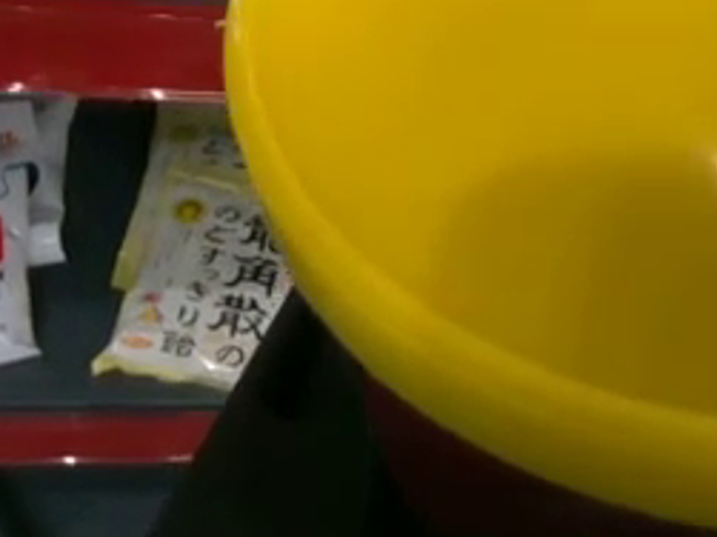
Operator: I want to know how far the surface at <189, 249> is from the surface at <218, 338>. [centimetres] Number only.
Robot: 7.8
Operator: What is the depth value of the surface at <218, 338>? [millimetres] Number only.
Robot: 741
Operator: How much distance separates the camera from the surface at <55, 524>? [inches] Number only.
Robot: 43.2
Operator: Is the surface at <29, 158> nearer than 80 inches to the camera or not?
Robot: Yes.
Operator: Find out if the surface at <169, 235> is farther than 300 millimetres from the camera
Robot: Yes.
